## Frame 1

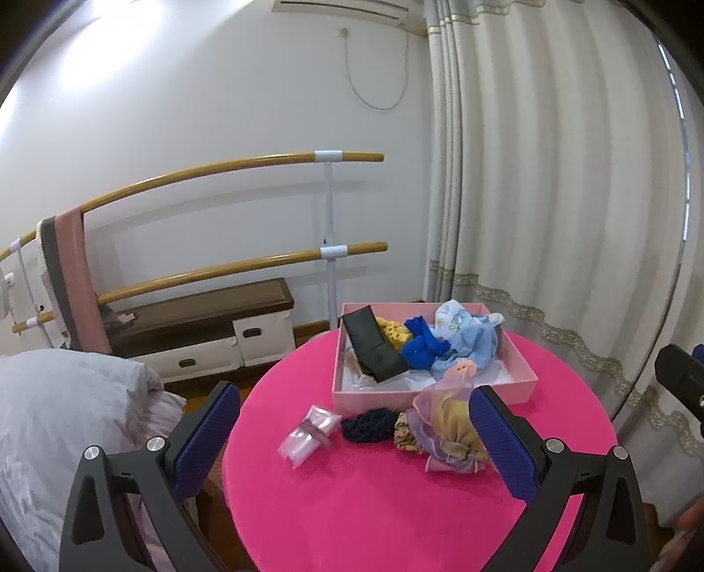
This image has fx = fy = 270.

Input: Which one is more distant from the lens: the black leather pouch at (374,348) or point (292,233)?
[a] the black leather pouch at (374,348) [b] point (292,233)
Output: b
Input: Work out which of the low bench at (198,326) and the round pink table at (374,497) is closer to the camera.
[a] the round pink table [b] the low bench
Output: a
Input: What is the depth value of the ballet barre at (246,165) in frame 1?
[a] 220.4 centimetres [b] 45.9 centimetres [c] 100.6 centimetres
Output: c
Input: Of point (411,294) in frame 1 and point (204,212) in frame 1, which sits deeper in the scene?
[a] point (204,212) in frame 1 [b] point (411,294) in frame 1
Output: b
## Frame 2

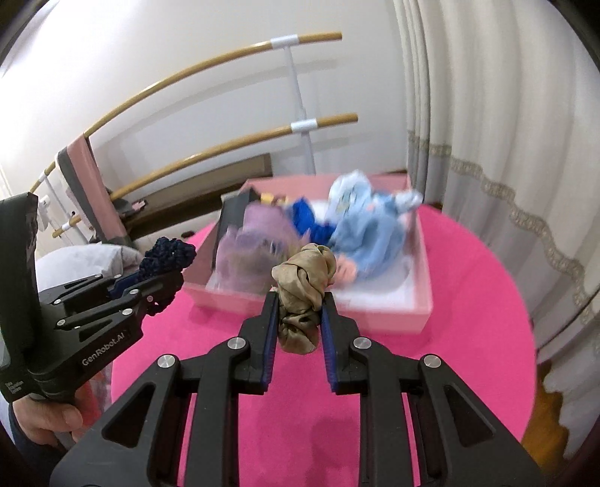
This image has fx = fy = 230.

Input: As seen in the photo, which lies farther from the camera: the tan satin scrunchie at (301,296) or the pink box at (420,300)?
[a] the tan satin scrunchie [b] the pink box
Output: b
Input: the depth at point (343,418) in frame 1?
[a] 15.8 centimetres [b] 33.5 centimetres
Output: b
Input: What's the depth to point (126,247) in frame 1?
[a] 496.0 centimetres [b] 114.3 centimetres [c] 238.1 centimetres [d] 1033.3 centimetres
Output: b
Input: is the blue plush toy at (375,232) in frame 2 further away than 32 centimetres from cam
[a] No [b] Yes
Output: a
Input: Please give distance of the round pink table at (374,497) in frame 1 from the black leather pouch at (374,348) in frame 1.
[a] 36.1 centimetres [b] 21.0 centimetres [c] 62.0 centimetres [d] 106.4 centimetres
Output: b
